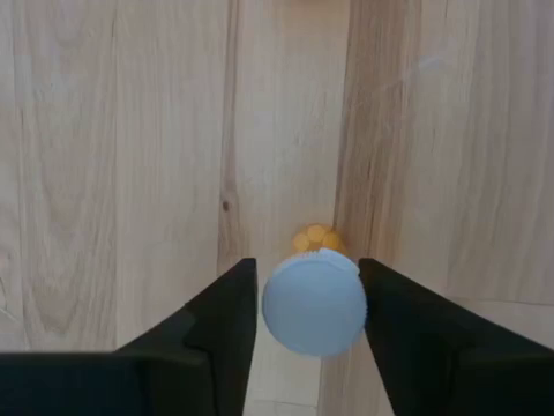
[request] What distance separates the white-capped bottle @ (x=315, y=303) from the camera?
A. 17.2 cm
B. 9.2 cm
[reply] B
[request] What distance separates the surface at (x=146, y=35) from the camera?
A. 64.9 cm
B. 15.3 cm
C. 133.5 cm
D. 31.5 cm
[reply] B
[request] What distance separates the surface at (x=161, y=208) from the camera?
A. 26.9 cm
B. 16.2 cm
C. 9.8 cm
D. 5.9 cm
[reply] B
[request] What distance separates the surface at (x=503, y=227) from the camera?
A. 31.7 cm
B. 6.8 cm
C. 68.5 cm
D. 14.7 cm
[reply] D
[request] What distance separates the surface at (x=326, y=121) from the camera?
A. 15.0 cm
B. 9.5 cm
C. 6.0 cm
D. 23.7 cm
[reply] A
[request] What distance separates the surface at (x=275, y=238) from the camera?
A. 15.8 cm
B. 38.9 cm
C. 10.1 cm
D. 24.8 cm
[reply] A
